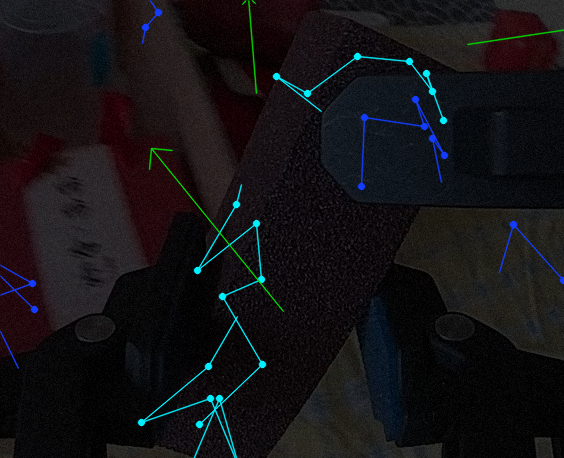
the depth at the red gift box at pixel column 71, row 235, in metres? In camera coordinates, the red gift box at pixel column 71, row 235 has a depth of 0.251 metres.
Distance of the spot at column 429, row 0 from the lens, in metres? The spot at column 429, row 0 lies at roughly 0.654 metres from the camera.
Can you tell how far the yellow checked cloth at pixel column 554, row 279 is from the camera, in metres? The distance from the camera to the yellow checked cloth at pixel column 554, row 279 is 0.434 metres.
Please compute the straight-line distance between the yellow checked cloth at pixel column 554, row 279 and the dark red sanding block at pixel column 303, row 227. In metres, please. Between the yellow checked cloth at pixel column 554, row 279 and the dark red sanding block at pixel column 303, row 227, the distance is 0.422 metres.
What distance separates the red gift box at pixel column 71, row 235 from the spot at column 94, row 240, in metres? The actual distance between the red gift box at pixel column 71, row 235 and the spot at column 94, row 240 is close to 0.012 metres.
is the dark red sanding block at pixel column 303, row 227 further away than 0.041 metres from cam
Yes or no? yes
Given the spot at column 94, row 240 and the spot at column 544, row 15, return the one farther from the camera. Of the pair the spot at column 94, row 240 and the spot at column 544, row 15, the one farther out is the spot at column 544, row 15.
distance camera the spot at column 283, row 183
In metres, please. The depth of the spot at column 283, row 183 is 0.086 metres.
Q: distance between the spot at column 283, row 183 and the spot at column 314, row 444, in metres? Measured point to point, the spot at column 283, row 183 and the spot at column 314, row 444 are 0.277 metres apart.
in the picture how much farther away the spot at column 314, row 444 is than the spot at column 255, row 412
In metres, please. The depth gap between the spot at column 255, row 412 and the farther spot at column 314, row 444 is 0.215 metres.
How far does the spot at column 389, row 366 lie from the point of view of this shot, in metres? The distance between the lens and the spot at column 389, row 366 is 0.088 metres.
